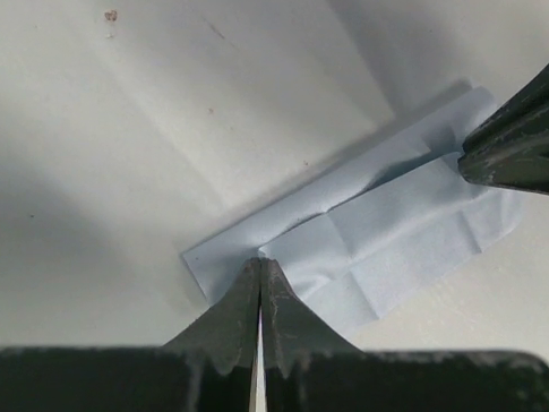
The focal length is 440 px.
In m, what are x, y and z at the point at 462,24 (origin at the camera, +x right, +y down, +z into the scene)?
(0.077, -0.074, 0.181)

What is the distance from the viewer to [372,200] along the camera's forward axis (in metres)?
0.175

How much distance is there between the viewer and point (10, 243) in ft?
0.485

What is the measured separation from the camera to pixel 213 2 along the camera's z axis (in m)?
0.158

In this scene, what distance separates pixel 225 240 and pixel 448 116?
0.103m

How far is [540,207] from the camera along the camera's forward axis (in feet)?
0.645

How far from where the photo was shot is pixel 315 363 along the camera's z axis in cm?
3.4

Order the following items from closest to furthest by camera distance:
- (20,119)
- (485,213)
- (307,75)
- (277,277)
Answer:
(277,277)
(20,119)
(307,75)
(485,213)

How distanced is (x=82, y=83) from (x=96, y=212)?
0.147 feet

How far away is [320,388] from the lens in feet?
0.106

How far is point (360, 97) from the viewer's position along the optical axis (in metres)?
0.173

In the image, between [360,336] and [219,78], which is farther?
[360,336]

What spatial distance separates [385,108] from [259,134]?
52 mm

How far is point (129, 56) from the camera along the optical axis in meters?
0.153

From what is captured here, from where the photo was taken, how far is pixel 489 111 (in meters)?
0.185

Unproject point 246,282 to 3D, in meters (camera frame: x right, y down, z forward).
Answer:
(-0.008, 0.020, 0.118)

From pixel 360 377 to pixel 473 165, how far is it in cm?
14.1

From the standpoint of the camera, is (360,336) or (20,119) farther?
(360,336)

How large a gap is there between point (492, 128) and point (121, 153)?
5.10 inches

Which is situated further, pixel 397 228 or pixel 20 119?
pixel 397 228

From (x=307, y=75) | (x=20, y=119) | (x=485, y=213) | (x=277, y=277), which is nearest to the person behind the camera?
(x=277, y=277)

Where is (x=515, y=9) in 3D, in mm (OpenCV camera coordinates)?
(102, -83, 186)

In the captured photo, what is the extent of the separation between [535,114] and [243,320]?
0.105 m
